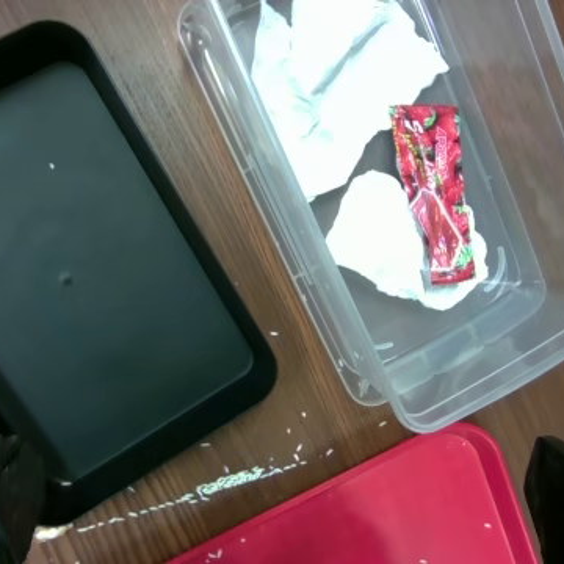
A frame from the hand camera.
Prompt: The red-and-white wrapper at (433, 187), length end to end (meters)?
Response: 0.136

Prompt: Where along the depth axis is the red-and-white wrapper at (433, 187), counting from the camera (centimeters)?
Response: 37.4

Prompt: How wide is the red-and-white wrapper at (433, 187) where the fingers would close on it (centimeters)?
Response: 4.4

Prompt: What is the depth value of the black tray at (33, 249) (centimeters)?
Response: 33.8

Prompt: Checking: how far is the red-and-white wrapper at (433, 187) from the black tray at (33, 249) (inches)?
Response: 11.2

